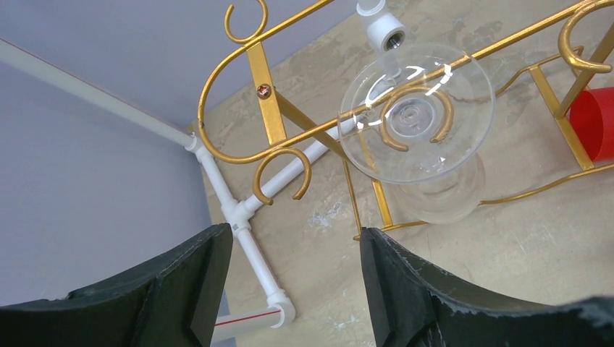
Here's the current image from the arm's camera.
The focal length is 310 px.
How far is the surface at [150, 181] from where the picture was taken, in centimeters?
Approximately 55.4 cm
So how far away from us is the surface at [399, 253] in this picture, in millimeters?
Approximately 98 mm
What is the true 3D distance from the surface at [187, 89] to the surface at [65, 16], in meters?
Approximately 0.221 m
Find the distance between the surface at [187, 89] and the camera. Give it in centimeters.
Approximately 63.8 cm
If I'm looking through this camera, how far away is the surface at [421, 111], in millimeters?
Approximately 140 mm
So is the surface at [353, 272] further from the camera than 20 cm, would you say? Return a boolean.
True
